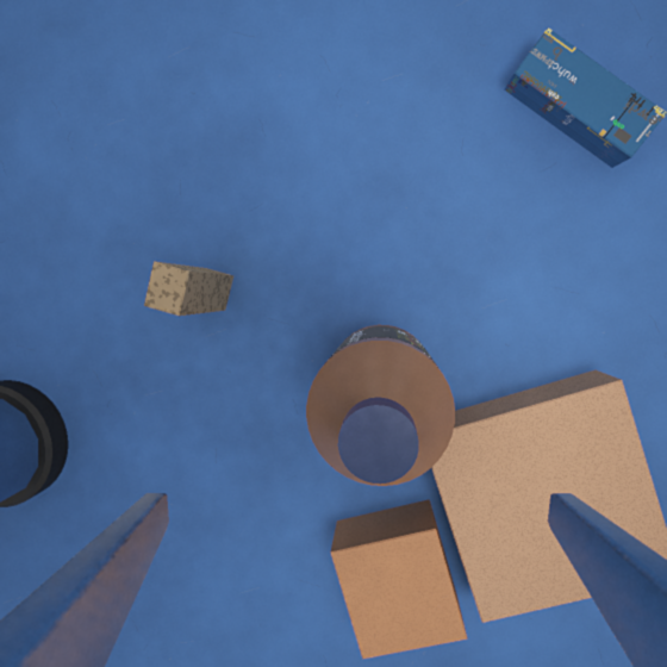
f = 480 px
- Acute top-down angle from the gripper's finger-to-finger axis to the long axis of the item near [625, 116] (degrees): 36 degrees
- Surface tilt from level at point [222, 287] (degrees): 90 degrees
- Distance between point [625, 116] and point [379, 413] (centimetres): 23.1 centimetres
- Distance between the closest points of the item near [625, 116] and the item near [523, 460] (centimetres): 12.6 centimetres
